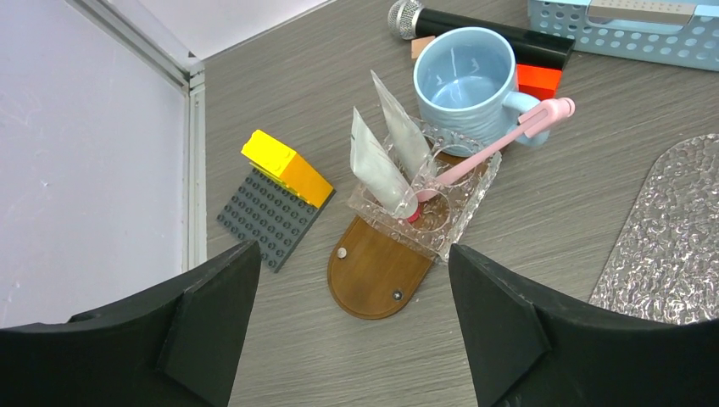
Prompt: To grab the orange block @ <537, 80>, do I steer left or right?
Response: right

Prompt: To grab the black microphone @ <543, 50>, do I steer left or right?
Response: right

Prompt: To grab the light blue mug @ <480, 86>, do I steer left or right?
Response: right

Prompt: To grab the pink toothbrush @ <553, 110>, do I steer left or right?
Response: right

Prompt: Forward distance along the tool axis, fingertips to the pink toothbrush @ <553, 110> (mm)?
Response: about 103 mm

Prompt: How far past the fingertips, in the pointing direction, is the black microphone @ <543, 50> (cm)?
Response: about 30.5 cm

